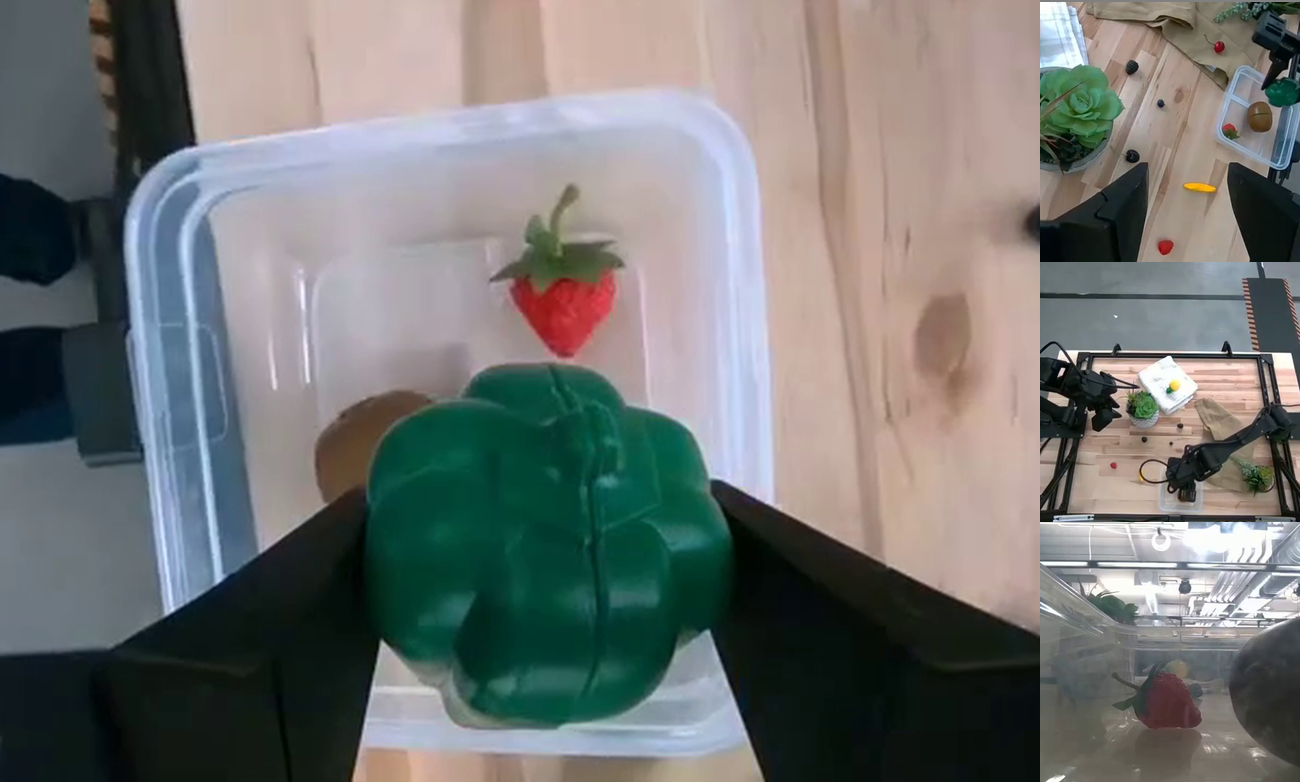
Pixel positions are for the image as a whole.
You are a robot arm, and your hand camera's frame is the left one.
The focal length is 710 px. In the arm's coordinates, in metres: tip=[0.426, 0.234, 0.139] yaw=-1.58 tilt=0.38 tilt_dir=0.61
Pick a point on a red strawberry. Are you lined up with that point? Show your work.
Red strawberry: at (562, 293)
Where the gripper would land: (552, 511)
Gap right in the picture ≈ -0.011 m
Gap up in the picture ≈ 0.042 m
Picture right, in the arm's axes = (cos(yaw), sin(yaw)) = (cos(-1.58), sin(-1.58)) = (-0.009, -1.000)
Picture up, in the arm's axes = (-sin(yaw), cos(yaw)) = (1.000, -0.009)
Move = gap right × picture right + gap up × picture up = -0.011 × (-0.009, -1.000) + 0.042 × (1.000, -0.009) = (0.042, 0.011) m
Target = tip + move = (0.426, 0.234) + (0.042, 0.011) = (0.468, 0.245) m
Distance to move = √(0.042² + 0.011²) = 0.043 m
Lined up (within 0.02 m)? 0.043 ≥ 0.02, so no
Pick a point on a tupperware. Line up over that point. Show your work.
Tupperware: at (429, 152)
Where the gripper would land: (552, 511)
Gap right in the picture ≈ -0.043 m
Gap up in the picture ≈ 0.077 m
Picture right, in the arm's axes = (cos(yaw), sin(yaw)) = (cos(-1.58), sin(-1.58)) = (-0.009, -1.000)
Picture up, in the arm's axes = (-sin(yaw), cos(yaw)) = (1.000, -0.009)
Move = gap right × picture right + gap up × picture up = -0.043 × (-0.009, -1.000) + 0.077 × (1.000, -0.009) = (0.077, 0.042) m
Target = tip + move = (0.426, 0.234) + (0.077, 0.042) = (0.503, 0.276) m
Distance to move = √(0.077² + 0.042²) = 0.088 m
Lined up before the move (within 0.02 m)? 0.088 ≥ 0.02, so no
